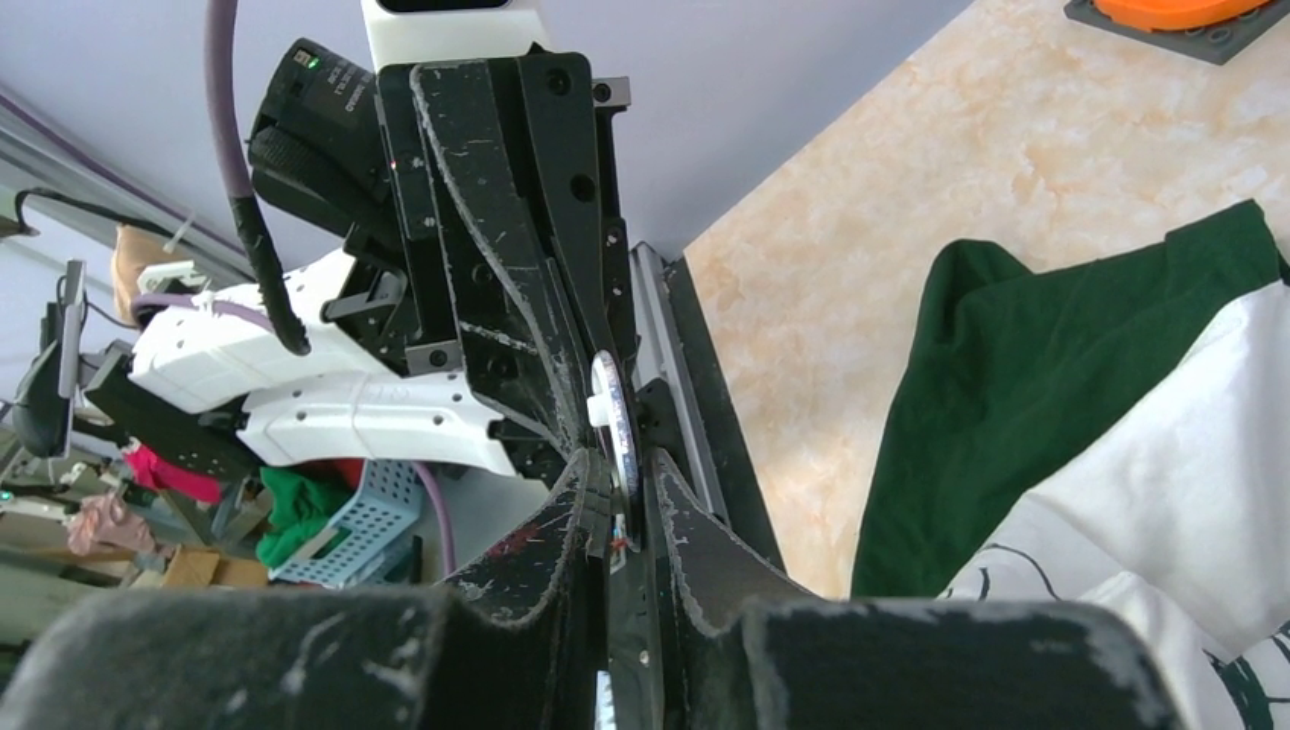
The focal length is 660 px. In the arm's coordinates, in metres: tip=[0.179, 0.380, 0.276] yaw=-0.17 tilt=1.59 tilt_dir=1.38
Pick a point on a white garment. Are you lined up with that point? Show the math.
White garment: pixel (1149, 533)
Where the gripper would land if lowered vertically: (1012, 704)
Gap right in the image ~ 0.082 m
Gap up in the image ~ 0.051 m
Image right, in the arm's axes = (cos(yaw), sin(yaw)) = (cos(-0.17), sin(-0.17)) = (0.986, -0.169)
Image up, in the arm's axes = (-sin(yaw), cos(yaw)) = (0.169, 0.986)
Move = gap right * image right + gap up * image up = 0.082 * (0.986, -0.169) + 0.051 * (0.169, 0.986) = (0.089, 0.036) m
Goal = tip + move = (0.179, 0.380) + (0.089, 0.036) = (0.268, 0.416) m
Distance to move = sqrt(0.089**2 + 0.036**2) = 0.096 m
Lined up (within 0.02 m)? 0.096 >= 0.02, so no
